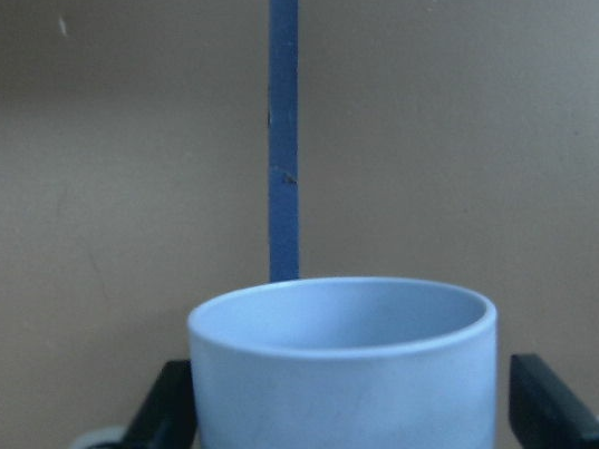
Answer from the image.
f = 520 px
lateral correction for the cup at x=341, y=372	Left: 5mm.
